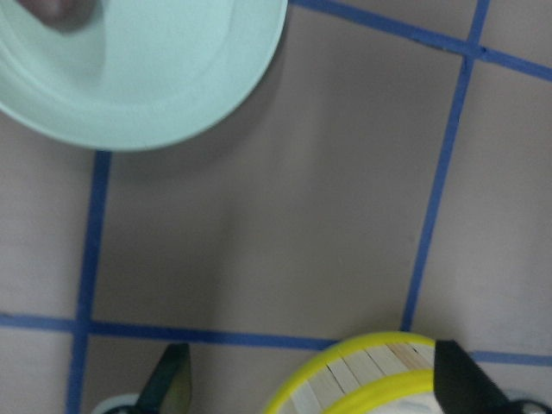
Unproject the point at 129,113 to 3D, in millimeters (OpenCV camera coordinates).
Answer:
(-92, -57, 245)

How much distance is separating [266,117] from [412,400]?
7.98 inches

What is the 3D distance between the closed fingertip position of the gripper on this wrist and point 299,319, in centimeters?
14.2

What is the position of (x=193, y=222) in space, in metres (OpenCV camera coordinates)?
(-0.059, 0.011, 0.273)

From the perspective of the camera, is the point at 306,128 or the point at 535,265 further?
the point at 535,265

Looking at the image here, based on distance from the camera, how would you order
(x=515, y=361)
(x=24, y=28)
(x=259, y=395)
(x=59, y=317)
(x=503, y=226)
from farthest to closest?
1. (x=515, y=361)
2. (x=503, y=226)
3. (x=259, y=395)
4. (x=59, y=317)
5. (x=24, y=28)

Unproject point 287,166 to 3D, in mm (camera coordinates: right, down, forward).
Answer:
(6, -28, 281)

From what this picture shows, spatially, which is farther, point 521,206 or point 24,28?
point 521,206

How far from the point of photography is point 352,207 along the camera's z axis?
29.7 cm

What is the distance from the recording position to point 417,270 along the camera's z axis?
12.44 inches

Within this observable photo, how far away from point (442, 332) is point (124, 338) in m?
0.248

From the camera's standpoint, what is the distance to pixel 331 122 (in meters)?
0.283

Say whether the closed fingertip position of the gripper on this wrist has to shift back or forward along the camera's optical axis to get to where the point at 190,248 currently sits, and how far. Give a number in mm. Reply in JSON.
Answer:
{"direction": "forward", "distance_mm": 115}

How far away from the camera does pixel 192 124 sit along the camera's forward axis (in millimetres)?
242

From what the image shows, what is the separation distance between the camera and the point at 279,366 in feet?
0.991

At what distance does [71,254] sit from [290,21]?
211mm

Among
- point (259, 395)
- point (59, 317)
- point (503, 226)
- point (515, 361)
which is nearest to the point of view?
point (59, 317)

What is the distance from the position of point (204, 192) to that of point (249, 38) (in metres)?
0.103

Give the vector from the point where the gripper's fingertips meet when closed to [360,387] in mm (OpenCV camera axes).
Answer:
(40, 57, 92)

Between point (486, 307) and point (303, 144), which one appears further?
point (486, 307)

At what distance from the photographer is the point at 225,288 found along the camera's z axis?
28.5 cm

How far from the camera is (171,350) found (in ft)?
0.454

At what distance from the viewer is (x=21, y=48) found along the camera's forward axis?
0.231 metres

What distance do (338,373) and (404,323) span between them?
0.076m

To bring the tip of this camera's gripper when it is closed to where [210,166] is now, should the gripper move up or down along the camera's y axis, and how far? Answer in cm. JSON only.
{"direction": "up", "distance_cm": 8.5}

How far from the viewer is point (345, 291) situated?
1.001ft

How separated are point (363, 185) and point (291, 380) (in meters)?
0.156
